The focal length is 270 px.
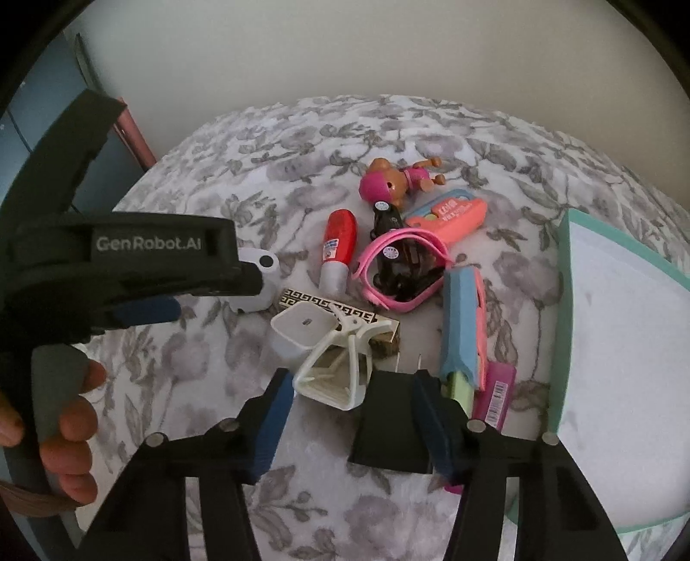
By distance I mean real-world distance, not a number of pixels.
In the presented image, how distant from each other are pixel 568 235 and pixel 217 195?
381 mm

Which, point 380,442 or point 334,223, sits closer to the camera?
point 380,442

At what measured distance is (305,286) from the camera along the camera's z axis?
0.199m

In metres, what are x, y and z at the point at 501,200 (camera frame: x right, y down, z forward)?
(0.141, -0.096, 0.204)

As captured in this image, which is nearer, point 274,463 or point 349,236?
point 274,463

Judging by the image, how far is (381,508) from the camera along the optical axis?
11.7 centimetres

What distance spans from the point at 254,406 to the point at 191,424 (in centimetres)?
12.8

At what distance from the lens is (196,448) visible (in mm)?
62

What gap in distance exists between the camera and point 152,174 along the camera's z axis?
471 millimetres

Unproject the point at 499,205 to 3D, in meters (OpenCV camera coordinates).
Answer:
(0.136, -0.090, 0.202)

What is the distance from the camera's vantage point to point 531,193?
20.2 centimetres

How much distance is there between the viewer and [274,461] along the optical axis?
5.52 inches

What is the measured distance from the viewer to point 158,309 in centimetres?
15.4

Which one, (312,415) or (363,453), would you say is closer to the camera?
(363,453)

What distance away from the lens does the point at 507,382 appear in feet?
0.422

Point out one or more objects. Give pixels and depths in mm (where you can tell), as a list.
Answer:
- white cube (302, 332): 128 mm
- coral toy (449, 214): 181 mm
- pink band (406, 268)
- teal-framed whiteboard (625, 311)
- black block (393, 423): 117 mm
- patterned box (307, 298)

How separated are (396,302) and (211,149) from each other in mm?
509

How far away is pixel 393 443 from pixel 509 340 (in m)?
0.101
